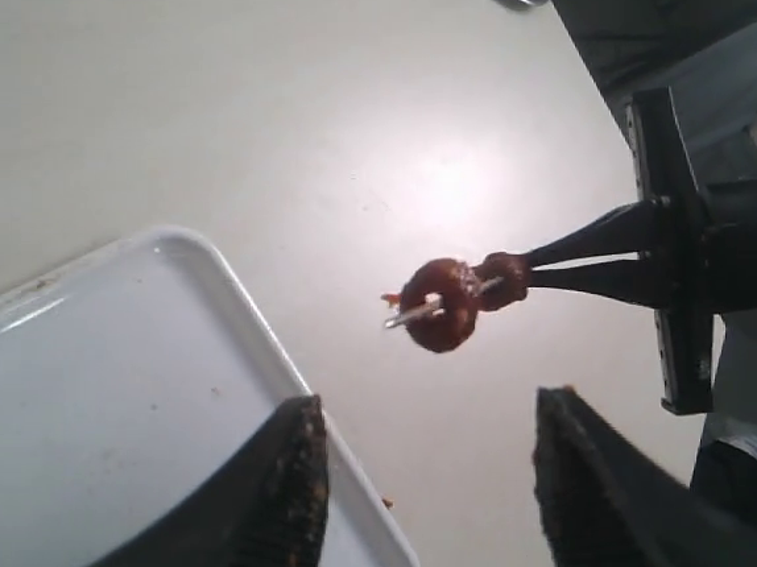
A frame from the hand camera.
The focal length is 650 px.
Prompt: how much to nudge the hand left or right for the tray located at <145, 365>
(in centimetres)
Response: Around 13.0 centimetres to the left.

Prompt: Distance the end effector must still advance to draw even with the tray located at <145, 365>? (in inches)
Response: Roughly 6.6 inches ahead of the tips.

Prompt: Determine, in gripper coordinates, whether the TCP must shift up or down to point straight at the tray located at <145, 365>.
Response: Move the gripper down.

